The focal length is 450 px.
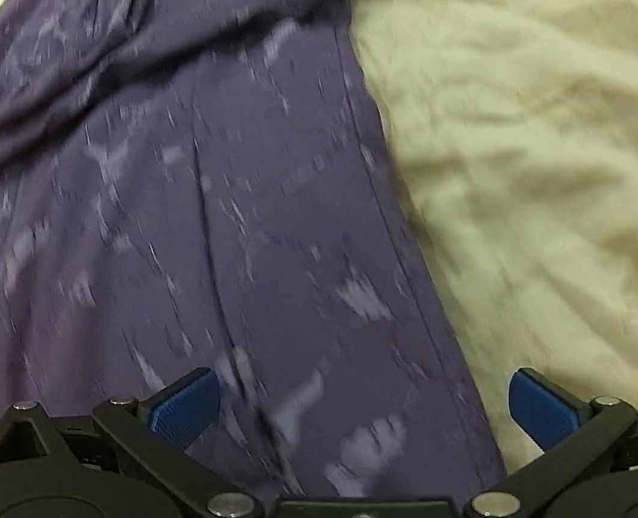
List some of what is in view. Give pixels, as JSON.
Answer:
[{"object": "bedspread", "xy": [632, 116]}]

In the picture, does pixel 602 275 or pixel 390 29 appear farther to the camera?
pixel 390 29

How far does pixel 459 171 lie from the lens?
171mm

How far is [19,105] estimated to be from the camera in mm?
227

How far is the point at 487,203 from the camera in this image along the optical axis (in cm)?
16.5

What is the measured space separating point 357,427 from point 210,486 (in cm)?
9.0

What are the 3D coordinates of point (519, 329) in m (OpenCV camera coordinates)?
(0.072, 0.025, 0.150)

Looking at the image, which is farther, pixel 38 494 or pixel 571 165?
pixel 571 165

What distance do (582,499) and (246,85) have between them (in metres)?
0.21

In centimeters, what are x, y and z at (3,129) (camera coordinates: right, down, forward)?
(-20.9, -8.5, 23.3)

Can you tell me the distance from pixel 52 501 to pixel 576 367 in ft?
0.52

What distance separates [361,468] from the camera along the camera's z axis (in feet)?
0.46

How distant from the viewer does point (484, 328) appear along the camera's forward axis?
0.15 m

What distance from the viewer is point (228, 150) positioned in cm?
18.9

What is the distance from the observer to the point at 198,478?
0.07 meters

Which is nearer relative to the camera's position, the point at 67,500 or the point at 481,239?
the point at 67,500

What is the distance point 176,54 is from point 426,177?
0.494 feet

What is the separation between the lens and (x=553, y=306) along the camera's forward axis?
5.85 inches
